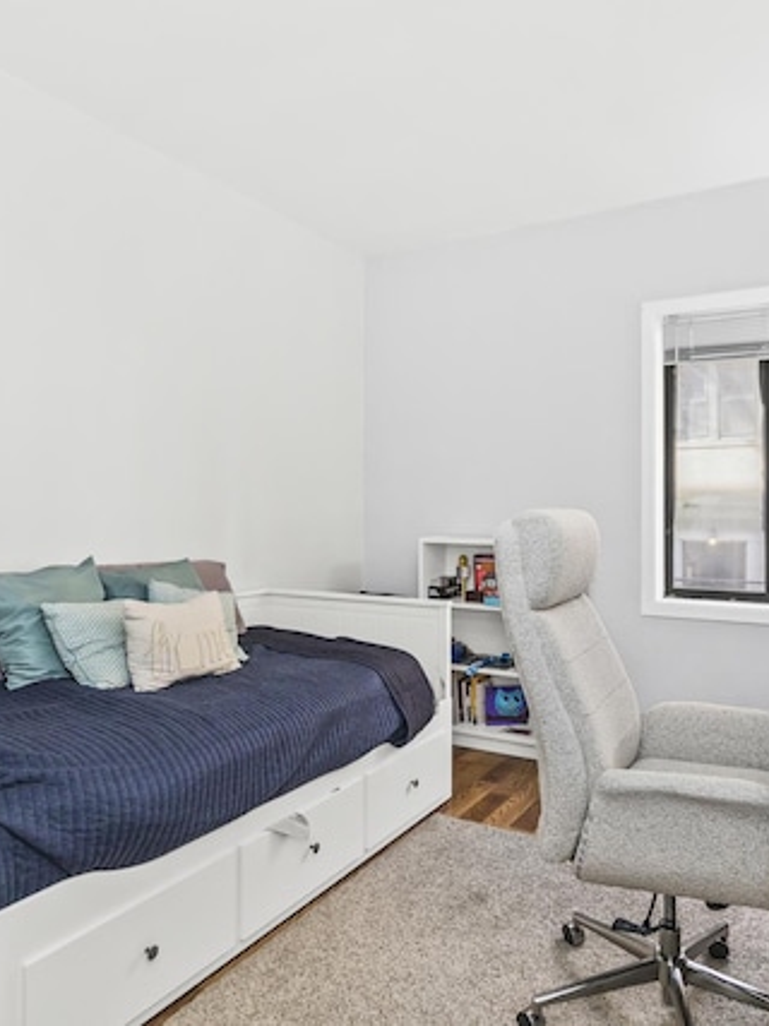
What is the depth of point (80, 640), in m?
2.37
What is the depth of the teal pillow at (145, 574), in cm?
284.0
